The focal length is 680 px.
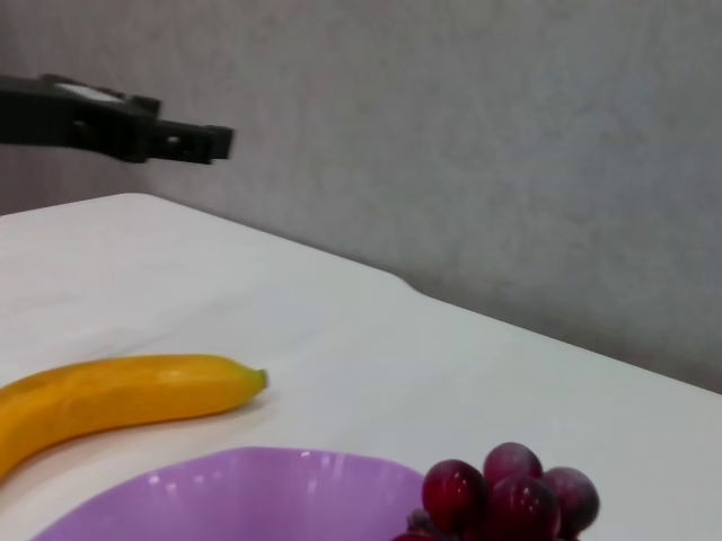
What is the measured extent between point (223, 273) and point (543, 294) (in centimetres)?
30.9

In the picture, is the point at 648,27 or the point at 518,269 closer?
the point at 648,27

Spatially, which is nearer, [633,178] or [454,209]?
[633,178]

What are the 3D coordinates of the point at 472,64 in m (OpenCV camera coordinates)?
(0.093, -0.186, 0.614)

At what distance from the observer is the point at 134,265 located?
677 millimetres

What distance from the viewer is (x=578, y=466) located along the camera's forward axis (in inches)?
17.02

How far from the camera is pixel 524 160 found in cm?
60.7

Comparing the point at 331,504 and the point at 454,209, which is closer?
the point at 331,504

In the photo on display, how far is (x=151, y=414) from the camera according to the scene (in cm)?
42.8

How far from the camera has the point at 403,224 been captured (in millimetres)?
702

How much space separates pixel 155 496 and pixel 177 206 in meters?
0.58

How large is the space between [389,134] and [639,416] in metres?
0.35

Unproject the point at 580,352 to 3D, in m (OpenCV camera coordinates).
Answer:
(0.179, 0.068, 0.580)

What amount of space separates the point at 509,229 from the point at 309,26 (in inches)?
11.67

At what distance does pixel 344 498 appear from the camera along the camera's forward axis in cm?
36.4

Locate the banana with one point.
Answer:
(114,395)

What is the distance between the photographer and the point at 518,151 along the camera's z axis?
608mm

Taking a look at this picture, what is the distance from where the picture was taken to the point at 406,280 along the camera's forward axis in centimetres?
71.7
